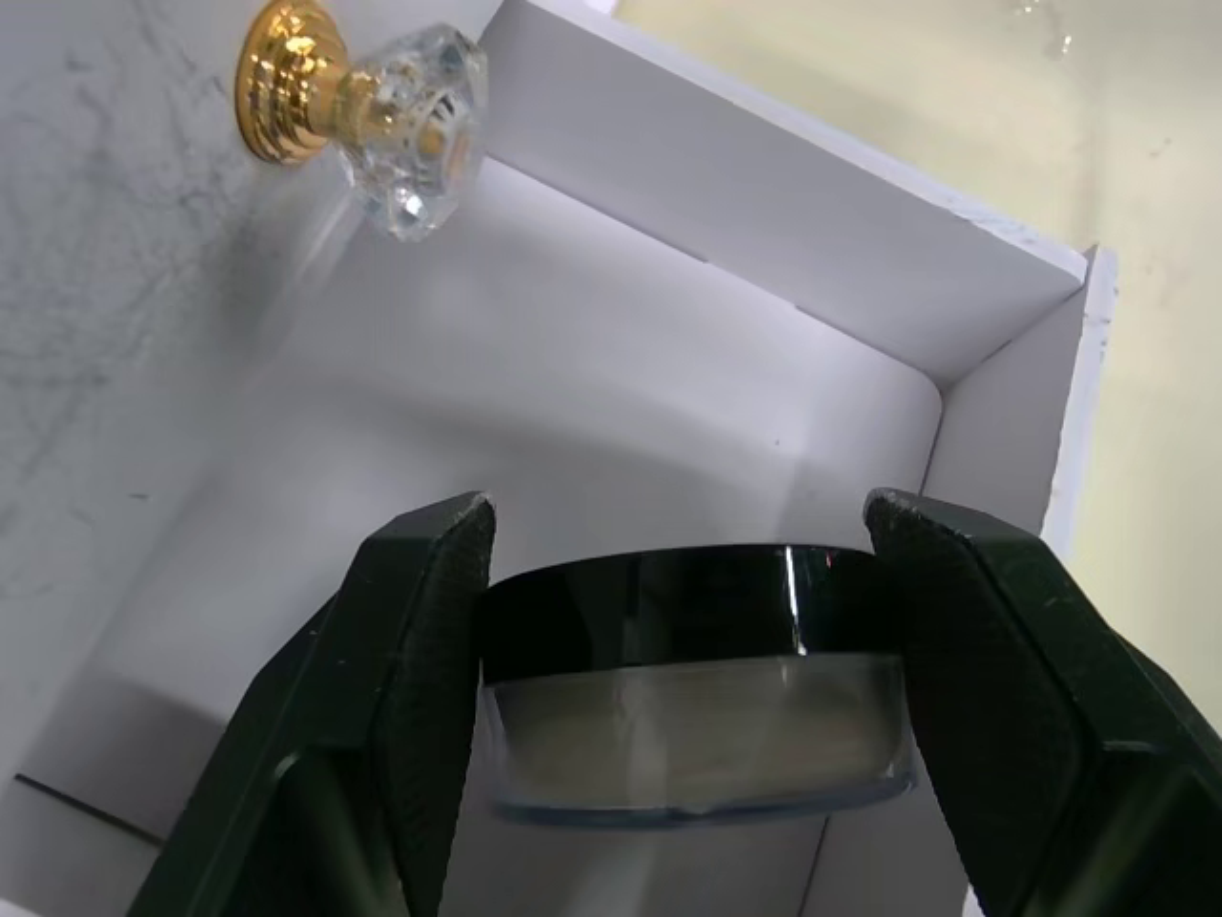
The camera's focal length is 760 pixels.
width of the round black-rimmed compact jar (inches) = 1.0
